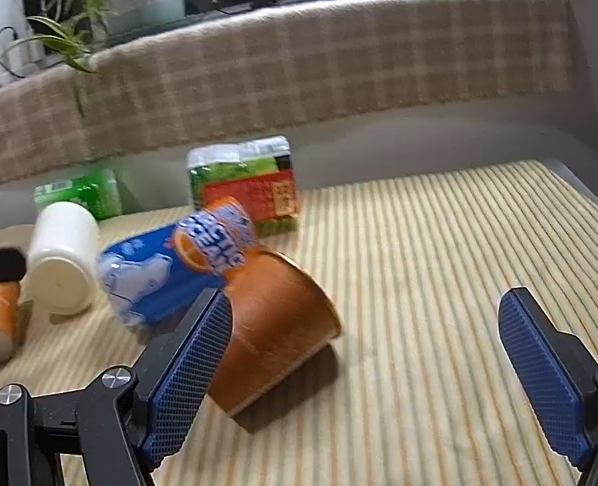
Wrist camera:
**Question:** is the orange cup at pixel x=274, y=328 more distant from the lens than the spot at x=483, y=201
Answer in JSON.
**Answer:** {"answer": false}

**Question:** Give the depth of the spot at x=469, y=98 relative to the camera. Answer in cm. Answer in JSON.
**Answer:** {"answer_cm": 41.5}

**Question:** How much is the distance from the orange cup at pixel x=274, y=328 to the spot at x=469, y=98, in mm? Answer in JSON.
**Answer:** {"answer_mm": 354}

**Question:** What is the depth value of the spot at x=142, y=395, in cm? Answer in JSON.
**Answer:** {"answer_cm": 8.0}

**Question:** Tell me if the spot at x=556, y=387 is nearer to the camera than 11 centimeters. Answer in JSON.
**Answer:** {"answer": true}

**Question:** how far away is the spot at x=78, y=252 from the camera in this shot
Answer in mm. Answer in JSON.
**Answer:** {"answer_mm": 310}

